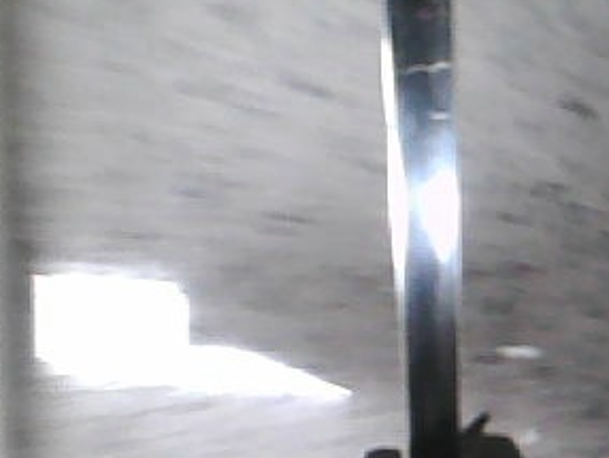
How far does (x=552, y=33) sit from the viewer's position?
0.150 m

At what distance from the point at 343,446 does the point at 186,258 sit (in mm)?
39

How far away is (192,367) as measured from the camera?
16.8 cm

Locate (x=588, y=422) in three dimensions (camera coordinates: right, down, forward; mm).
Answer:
(44, 30, 160)

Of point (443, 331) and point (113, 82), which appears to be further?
point (113, 82)

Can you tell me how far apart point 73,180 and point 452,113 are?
0.078m

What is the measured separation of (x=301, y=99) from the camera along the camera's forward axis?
6.21 inches

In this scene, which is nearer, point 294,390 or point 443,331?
point 443,331

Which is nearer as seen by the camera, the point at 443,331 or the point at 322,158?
the point at 443,331

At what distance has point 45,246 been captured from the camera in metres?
0.167

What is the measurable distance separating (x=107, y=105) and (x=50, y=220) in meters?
0.020

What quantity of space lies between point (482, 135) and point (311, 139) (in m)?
0.026

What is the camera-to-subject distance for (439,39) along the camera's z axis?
0.097 metres

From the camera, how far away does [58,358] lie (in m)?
0.170

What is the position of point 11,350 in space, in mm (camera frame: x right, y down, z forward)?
(-45, 19, 171)

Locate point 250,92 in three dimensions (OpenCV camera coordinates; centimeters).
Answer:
(-0.8, -2.0, 15.9)

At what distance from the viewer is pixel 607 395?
159 millimetres

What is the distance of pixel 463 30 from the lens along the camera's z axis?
5.99 inches

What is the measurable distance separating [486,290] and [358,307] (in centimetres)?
2.0

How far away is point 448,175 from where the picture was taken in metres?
0.102
